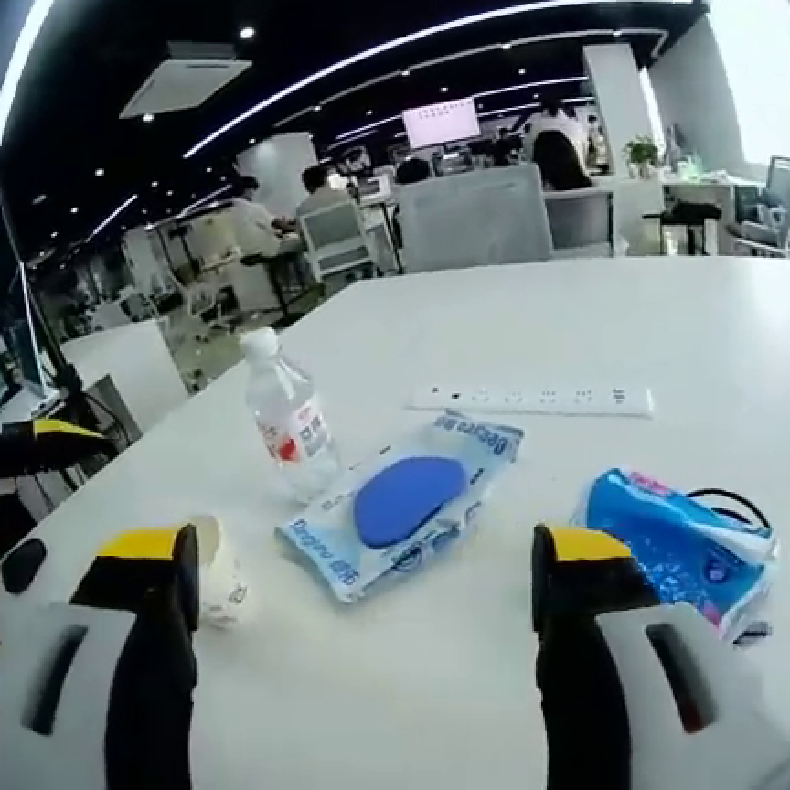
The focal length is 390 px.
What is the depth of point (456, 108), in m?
2.68
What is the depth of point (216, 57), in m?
2.41
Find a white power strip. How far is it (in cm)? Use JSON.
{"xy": [529, 399], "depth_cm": 42.9}
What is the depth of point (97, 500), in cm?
47.2
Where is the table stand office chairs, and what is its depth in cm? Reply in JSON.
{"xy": [470, 214], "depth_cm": 109.6}
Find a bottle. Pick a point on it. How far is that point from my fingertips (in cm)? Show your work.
Where the fingertips would meet: at (386, 514), depth: about 12.8 cm
Bottle: at (291, 419), depth: about 32.7 cm
Ahead = object depth - fingertip depth = 32.7 - 12.8 = 19.9 cm
Right of the fingertips: about -6.5 cm
Down from the fingertips: about -0.2 cm
Distance = sqrt(ahead^2 + right^2 + down^2) = sqrt(19.9^2 + (-6.5)^2 + (-0.2)^2) = 20.9 cm
